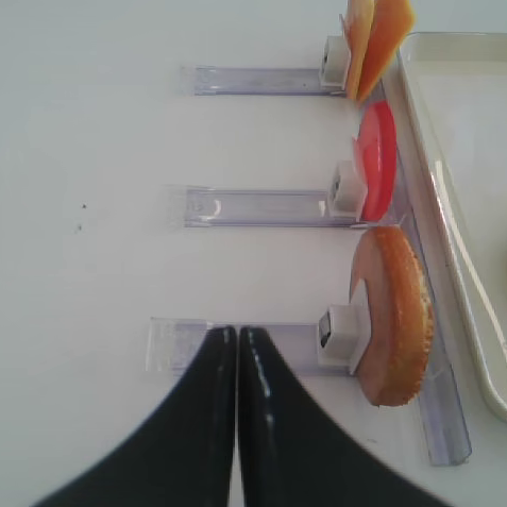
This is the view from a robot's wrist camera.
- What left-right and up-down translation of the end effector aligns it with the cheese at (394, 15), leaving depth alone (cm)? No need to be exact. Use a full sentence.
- For the TCP to aim directly at the cheese at (394, 15), the required in-plane correction is 12 cm right and 8 cm up.
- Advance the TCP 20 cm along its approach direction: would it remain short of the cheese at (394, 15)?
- yes
